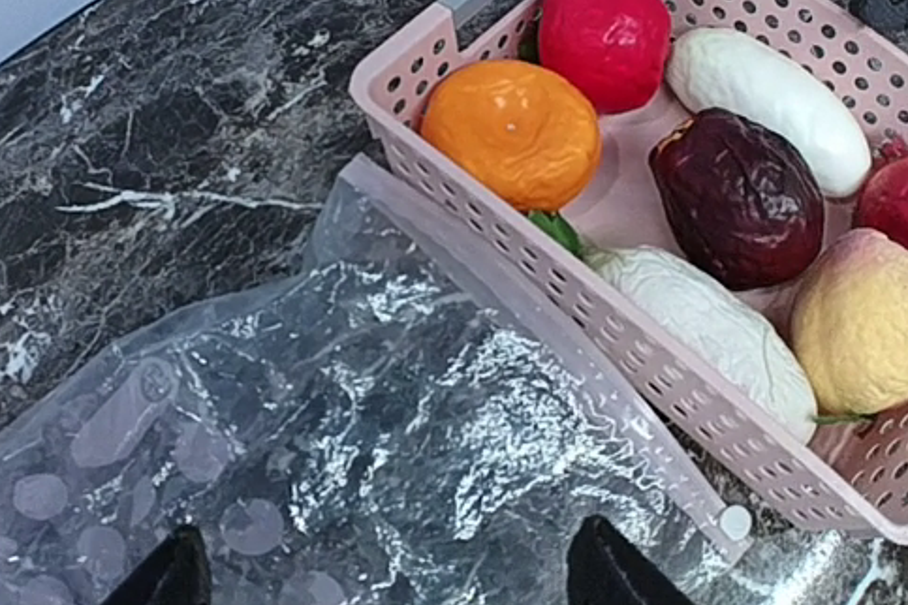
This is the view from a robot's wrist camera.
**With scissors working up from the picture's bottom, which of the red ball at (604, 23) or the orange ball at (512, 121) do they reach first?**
The orange ball

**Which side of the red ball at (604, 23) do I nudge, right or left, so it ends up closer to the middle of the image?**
Right

